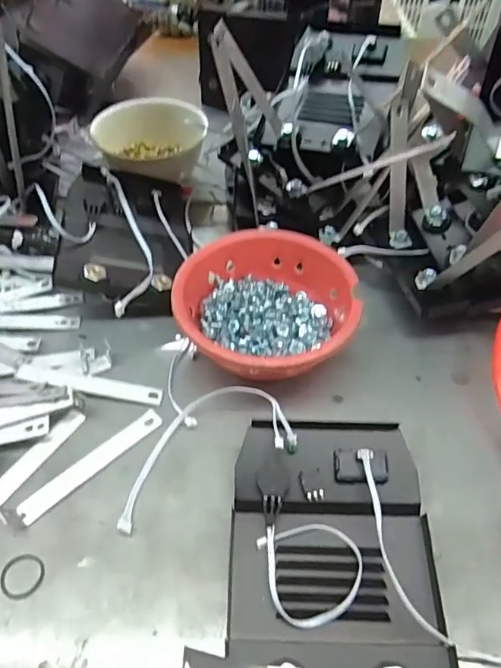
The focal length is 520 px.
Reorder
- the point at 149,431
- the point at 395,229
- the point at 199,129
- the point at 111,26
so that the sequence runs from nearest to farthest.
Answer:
1. the point at 149,431
2. the point at 395,229
3. the point at 199,129
4. the point at 111,26

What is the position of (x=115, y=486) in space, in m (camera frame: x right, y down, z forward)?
(-0.116, 0.131, 0.443)

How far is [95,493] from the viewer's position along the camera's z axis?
0.440m

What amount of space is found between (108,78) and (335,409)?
1.917ft

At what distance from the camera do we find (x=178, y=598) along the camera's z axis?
1.261ft

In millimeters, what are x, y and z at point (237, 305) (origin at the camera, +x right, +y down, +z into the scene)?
(-14, -30, 535)

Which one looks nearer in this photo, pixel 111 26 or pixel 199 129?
pixel 199 129

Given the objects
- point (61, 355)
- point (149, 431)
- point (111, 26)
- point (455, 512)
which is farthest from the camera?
point (111, 26)

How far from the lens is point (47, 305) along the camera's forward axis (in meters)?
0.576

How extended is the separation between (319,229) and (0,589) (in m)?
0.485

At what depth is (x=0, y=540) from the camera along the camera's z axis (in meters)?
0.412

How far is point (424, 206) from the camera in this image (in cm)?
59.8

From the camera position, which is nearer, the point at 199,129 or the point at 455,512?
the point at 455,512

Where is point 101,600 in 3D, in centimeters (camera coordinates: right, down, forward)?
(-11.1, 19.9, 38.4)

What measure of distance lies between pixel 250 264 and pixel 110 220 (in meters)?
0.195

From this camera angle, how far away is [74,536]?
1.361 feet

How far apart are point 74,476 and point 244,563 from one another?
0.166 meters

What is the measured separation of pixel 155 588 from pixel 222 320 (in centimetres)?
24.6

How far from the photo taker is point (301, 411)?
502 mm

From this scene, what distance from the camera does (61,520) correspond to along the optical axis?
424 mm

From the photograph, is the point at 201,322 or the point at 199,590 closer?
the point at 199,590

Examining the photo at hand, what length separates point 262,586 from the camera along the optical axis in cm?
37.8

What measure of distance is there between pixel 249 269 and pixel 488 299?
249 millimetres
